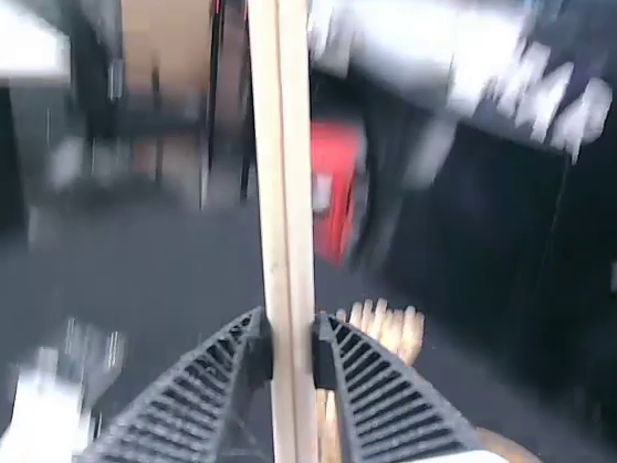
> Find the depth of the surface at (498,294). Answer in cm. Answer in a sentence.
The surface at (498,294) is at a depth of 77.4 centimetres.
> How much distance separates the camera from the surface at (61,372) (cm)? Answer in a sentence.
The surface at (61,372) sits 42.8 centimetres from the camera.
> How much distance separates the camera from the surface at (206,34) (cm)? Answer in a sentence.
The z-distance from the camera to the surface at (206,34) is 215.3 centimetres.
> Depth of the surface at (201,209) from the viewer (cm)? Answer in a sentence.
In this image, the depth of the surface at (201,209) is roughly 68.9 centimetres.
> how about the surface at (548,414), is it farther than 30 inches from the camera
nope
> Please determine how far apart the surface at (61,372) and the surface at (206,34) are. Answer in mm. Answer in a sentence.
Going straight from the surface at (61,372) to the surface at (206,34) covers 1984 millimetres.
